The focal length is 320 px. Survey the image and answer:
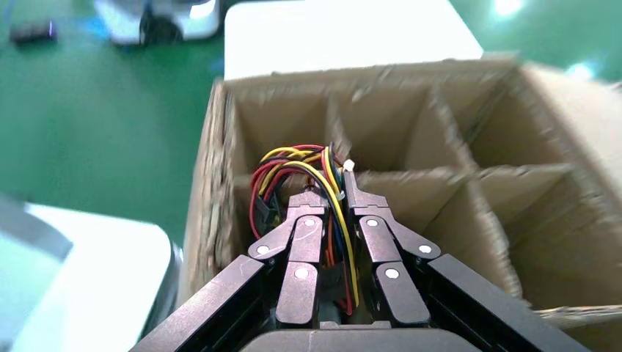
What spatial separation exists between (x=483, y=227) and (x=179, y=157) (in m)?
1.243

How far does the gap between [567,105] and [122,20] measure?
5.912ft

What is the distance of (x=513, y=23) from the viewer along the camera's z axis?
1.705m

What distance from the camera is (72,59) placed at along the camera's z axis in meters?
1.547

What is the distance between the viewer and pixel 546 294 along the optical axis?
0.825 feet

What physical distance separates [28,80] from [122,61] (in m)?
0.409

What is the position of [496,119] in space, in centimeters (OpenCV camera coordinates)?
(16.6, -5.4, 28.9)

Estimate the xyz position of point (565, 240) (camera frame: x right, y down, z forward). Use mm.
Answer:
(184, 45, 231)

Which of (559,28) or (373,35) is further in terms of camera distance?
(559,28)

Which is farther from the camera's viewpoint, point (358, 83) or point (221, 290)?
point (358, 83)

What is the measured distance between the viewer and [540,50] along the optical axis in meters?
1.584

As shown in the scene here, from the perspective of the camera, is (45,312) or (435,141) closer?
(435,141)

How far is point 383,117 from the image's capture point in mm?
289

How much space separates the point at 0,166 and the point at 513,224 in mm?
1697

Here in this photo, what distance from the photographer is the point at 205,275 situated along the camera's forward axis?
171 mm

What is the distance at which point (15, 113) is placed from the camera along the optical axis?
1370mm

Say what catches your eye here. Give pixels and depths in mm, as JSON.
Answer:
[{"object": "box", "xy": [513, 221], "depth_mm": 272}]

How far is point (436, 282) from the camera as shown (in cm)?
9.2
